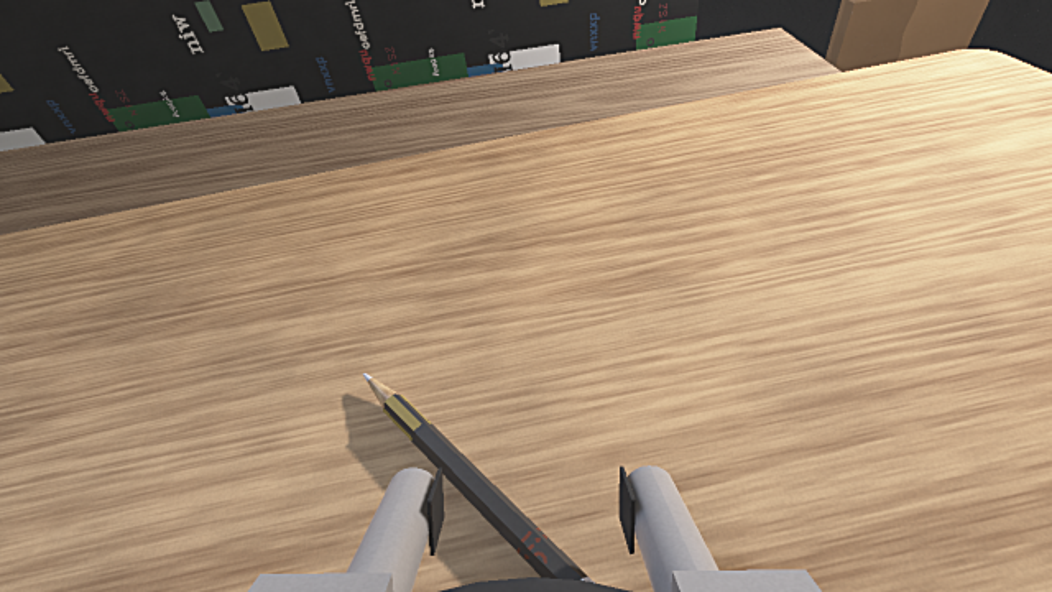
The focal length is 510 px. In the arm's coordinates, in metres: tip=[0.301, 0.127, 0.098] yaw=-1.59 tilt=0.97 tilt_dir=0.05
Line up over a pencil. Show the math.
Pencil: pixel (479, 489)
Going straight down, the gripper lands at: (538, 520)
Error right in the picture ≈ -0.016 m
Error up in the picture ≈ 0.007 m
Picture right, in the arm's axes = (cos(yaw), sin(yaw)) = (cos(-1.59), sin(-1.59)) = (-0.019, -1.000)
Picture up, in the arm's axes = (-sin(yaw), cos(yaw)) = (1.000, -0.019)
Move = error right × picture right + error up × picture up = -0.016 × (-0.019, -1.000) + 0.007 × (1.000, -0.019) = (0.007, 0.016) m
New position = tip + move = (0.301, 0.127) + (0.007, 0.016) = (0.308, 0.143) m
Length of the move = √(0.007² + 0.016²) = 0.017 m
Lined up to begin with (within 0.02 m)? 0.017 < 0.02, so yes
